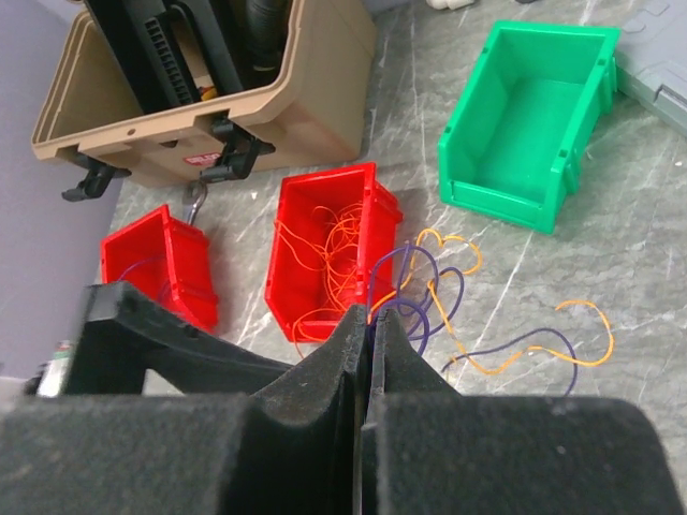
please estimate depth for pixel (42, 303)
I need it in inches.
31.5 in

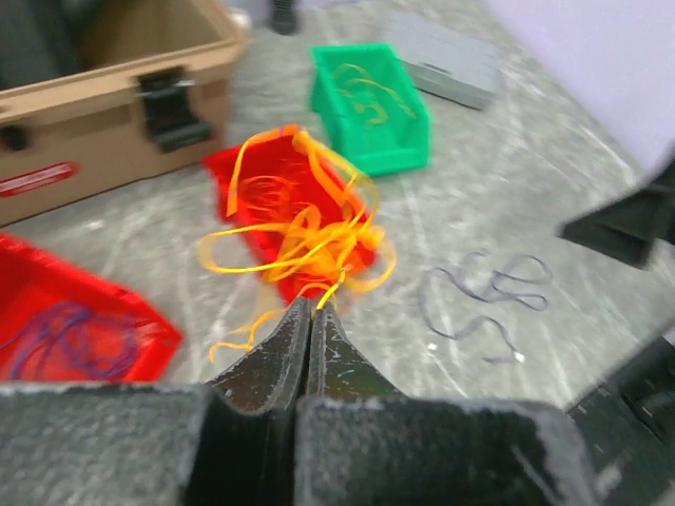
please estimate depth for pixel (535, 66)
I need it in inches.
32.1 in

